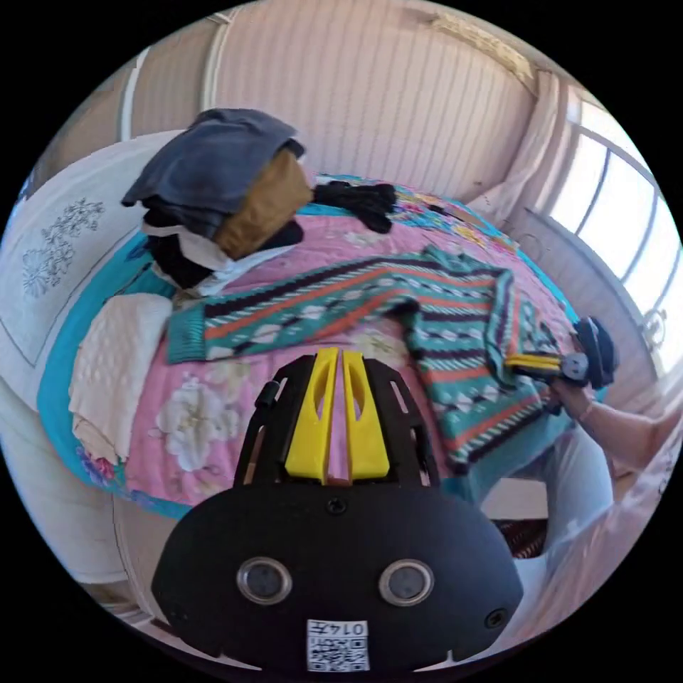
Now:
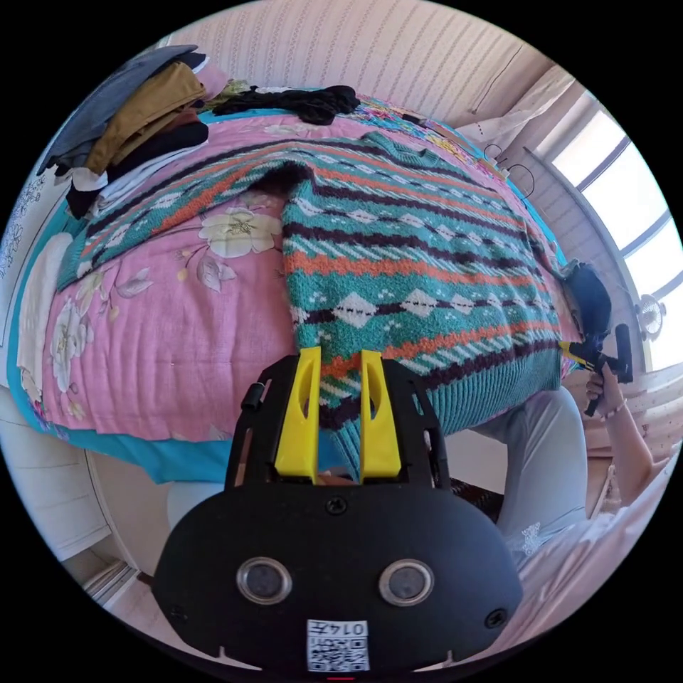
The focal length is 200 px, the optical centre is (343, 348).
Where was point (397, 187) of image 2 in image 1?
[458, 302]
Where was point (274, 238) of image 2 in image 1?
[405, 357]
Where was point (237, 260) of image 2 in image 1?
hidden
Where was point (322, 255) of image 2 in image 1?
[440, 370]
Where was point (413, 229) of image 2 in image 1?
[478, 341]
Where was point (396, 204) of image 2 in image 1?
[463, 320]
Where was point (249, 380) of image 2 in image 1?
hidden
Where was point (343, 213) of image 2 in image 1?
[438, 335]
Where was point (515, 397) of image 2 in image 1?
[545, 441]
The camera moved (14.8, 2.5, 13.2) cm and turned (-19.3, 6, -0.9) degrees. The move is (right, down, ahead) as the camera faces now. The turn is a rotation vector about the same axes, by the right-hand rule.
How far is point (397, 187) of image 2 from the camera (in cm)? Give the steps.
In image 1: (458, 302)
Lens distortion: too large to triangulate
Estimated depth ≈ 26.7 cm
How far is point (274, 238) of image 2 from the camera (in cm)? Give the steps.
In image 1: (405, 357)
Lens distortion: too large to triangulate
Estimated depth ≈ 19.8 cm
